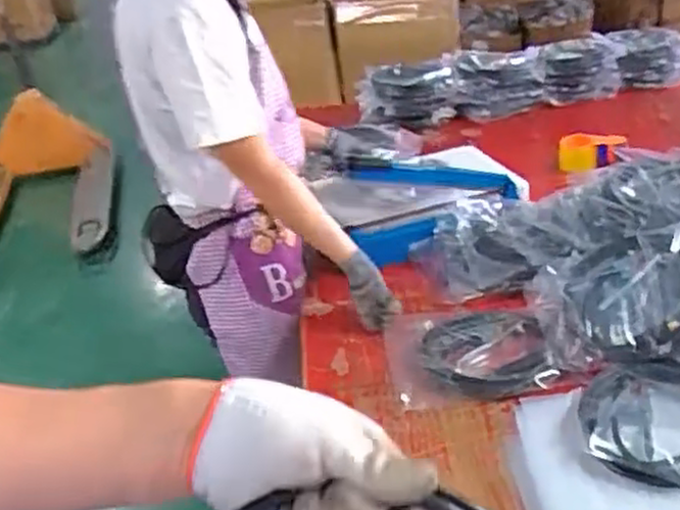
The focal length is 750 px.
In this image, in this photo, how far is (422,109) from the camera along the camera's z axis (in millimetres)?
2195

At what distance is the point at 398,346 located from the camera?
1.284 meters

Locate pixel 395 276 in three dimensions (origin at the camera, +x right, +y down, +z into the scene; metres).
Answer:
(0.111, 0.043, 1.478)

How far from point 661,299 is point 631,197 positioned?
276 mm

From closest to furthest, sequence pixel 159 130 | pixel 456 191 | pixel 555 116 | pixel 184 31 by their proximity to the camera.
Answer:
pixel 184 31
pixel 159 130
pixel 456 191
pixel 555 116

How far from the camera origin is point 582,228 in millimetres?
1310

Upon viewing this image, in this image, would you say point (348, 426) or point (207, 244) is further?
point (207, 244)

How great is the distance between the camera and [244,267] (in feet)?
4.630

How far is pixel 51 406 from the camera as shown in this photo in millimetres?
449

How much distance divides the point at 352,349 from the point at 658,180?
0.631 meters

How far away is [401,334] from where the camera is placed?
1300 mm

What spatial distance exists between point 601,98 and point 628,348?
136.1cm

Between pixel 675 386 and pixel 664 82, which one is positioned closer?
pixel 675 386

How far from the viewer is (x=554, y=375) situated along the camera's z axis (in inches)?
43.38

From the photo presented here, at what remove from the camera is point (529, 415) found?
106.0cm

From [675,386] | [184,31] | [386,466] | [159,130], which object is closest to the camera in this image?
[386,466]

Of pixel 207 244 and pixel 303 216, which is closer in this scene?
pixel 303 216

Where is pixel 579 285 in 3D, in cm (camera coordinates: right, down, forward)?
(38.2, 4.7, 116.8)

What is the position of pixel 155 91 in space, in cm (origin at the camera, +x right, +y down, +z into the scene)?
(-28.2, -25.2, 131.0)

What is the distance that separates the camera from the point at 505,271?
4.409 ft

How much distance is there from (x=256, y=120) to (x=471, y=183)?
0.513 metres

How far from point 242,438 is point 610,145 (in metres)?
1.537

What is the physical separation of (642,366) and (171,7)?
85.8cm
